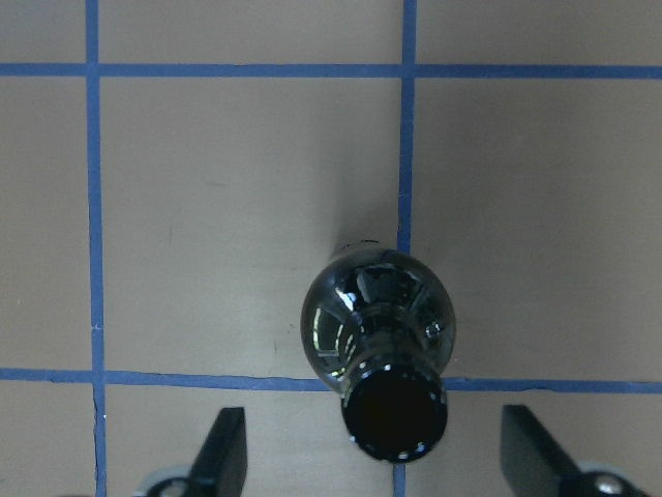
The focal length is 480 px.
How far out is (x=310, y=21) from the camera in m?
0.357

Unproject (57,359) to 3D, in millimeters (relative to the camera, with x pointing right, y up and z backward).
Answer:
(-220, -87, -381)

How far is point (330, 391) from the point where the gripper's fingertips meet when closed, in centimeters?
22.6

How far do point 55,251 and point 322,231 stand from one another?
21.0cm

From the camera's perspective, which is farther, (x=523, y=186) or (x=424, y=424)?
(x=523, y=186)

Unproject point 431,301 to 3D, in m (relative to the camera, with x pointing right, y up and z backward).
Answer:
(0.044, -0.023, -0.215)

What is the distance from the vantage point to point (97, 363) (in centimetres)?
38.1

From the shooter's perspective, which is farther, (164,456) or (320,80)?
(164,456)

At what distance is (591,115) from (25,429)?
19.94 inches

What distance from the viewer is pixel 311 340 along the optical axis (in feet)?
0.716

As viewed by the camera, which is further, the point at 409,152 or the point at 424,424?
the point at 409,152

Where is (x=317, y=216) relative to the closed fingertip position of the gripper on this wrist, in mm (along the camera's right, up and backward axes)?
(-25, 83, -208)

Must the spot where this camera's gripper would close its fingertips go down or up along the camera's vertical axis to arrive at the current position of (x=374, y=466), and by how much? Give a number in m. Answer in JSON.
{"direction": "down", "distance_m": 0.115}

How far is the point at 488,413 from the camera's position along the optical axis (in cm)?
37.8

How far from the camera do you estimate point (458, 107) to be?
1.181ft

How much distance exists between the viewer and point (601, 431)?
14.86 inches

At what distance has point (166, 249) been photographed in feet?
1.224

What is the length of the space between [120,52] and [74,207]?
0.123 m

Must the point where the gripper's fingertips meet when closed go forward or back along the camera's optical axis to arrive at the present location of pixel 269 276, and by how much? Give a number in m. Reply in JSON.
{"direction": "forward", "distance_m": 0.213}

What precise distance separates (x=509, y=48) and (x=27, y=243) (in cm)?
39.8

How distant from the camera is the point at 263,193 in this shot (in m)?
0.368

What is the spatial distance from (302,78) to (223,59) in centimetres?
6.1

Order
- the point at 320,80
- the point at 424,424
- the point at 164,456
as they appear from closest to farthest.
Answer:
the point at 424,424
the point at 320,80
the point at 164,456

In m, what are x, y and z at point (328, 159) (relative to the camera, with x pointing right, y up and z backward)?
(-0.004, 0.069, -0.365)

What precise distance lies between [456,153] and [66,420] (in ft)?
1.225

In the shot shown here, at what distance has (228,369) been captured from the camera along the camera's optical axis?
37.9cm

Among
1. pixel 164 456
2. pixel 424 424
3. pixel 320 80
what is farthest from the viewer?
pixel 164 456
